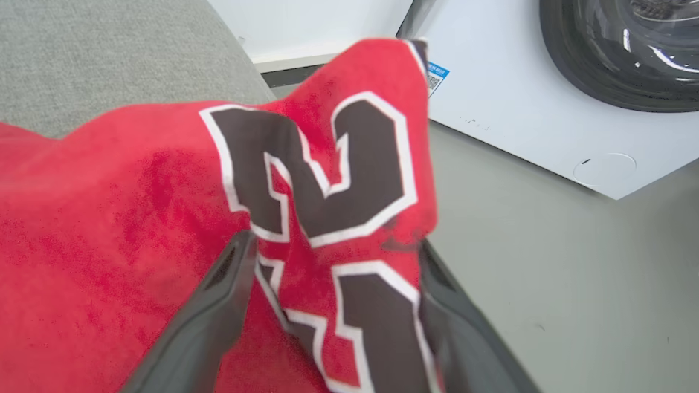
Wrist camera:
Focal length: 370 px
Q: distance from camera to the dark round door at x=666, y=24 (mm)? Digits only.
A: 565
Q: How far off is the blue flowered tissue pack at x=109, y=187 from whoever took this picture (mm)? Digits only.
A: Blue flowered tissue pack not found.
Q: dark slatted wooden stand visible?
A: Nope.
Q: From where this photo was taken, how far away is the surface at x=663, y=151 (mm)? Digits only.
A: 731
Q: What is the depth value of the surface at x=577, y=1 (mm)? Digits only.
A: 565
